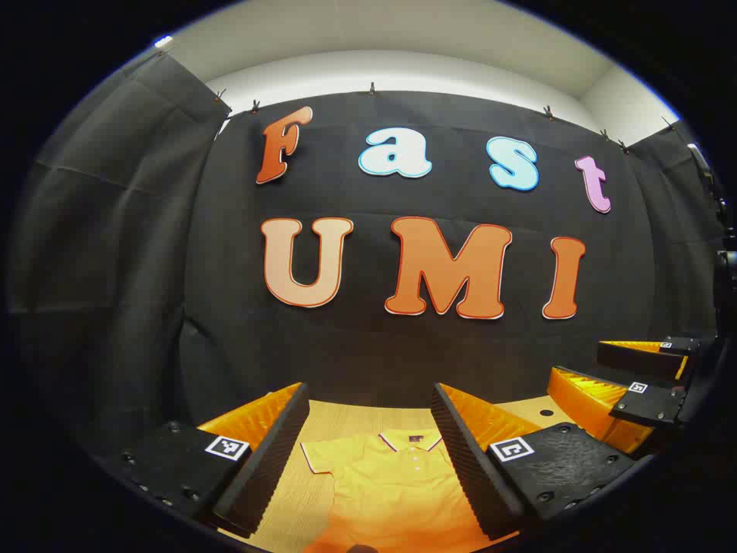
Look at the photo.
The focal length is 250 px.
**From the pale wood-grain tabletop near [341, 419], how far is point [471, 356]?**
49.8 cm

**camera to point [188, 329] distance pls**
75.4 cm

**Point [394, 189] is less than 130 cm from camera, true? True or false?**
True

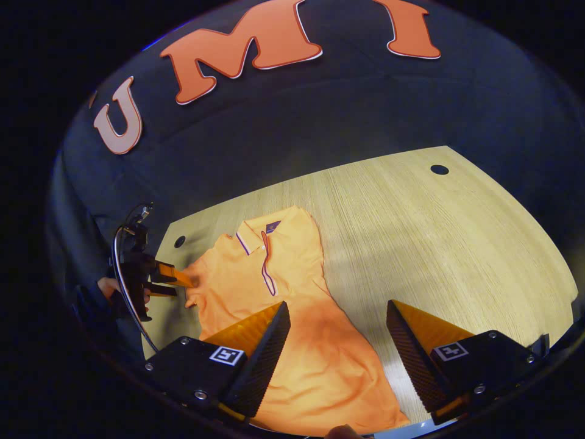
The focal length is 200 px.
**From point [177, 233], how far is the pale wooden table near [428, 243]?**
71.4 cm

**camera to point [188, 161] distance pls**
49.5 cm

**Point [214, 223] is less than 40 cm from camera, true? True or false?**
False

